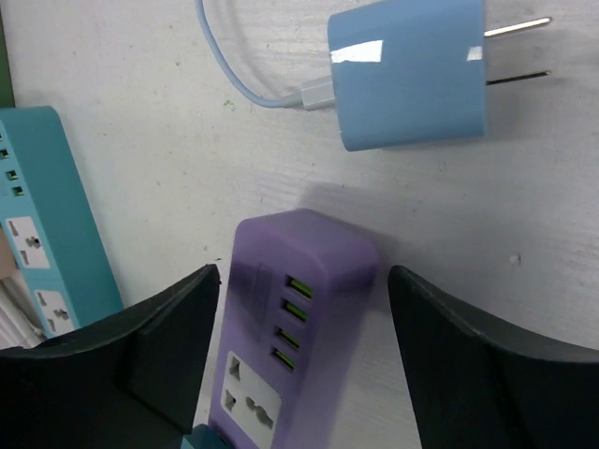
Query: To avoid crossing, the arm entering from the image's right edge should take which object, the blue charger at pixel (412,79) or the teal power strip at pixel (42,225)?
Result: The blue charger.
Query: Is the blue charger at pixel (412,79) more or less of a hazard to an arm working on the left side of the view than to one on the right?
Result: Less.
Query: If you scatter-plot the objects' pixel coordinates on matplotlib's default y-up axes without inverting them, which of the blue charger at pixel (412,79) or the teal power strip at pixel (42,225) is plotted lower?
Result: The blue charger.
